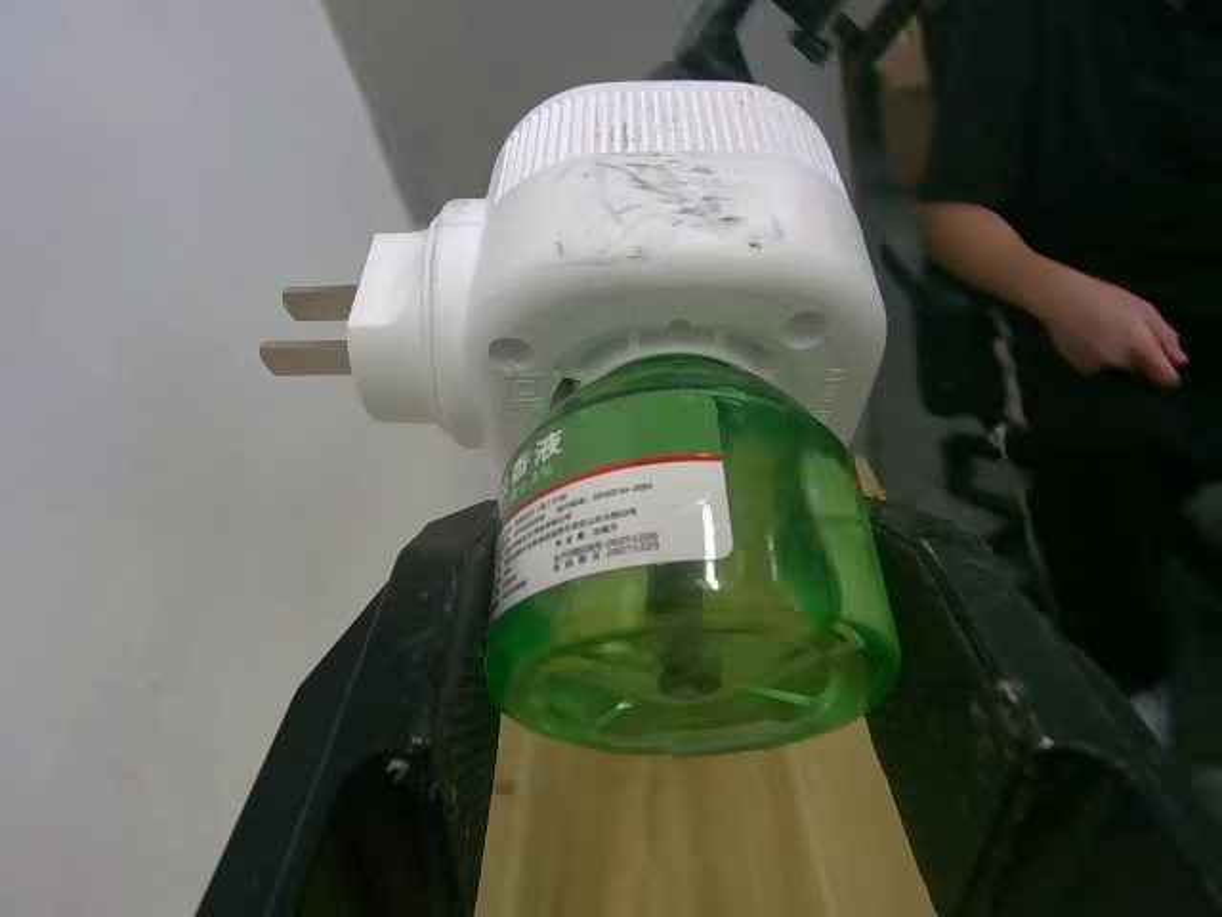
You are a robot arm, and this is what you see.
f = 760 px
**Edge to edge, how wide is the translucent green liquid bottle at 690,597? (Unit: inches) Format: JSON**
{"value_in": 1.5}

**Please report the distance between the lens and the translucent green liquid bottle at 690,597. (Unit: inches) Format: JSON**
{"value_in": 2.5}

